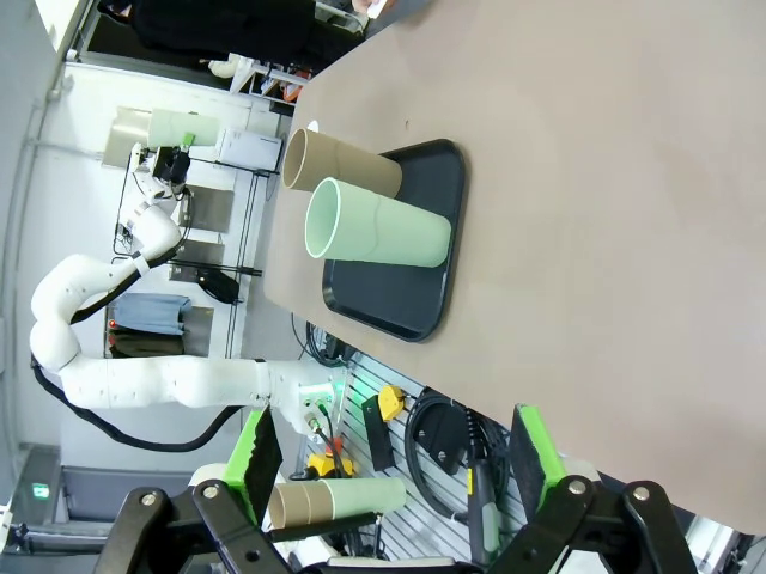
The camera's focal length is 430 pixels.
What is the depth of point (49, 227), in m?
3.14
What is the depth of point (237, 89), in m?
3.30
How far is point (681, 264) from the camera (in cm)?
28.2
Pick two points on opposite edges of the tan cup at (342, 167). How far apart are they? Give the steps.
Real span ≈ 17.1 cm
Endpoints: (285, 156), (401, 179)
Apparent span = √((401 − 285)² + (179 − 156)²) = 118 px
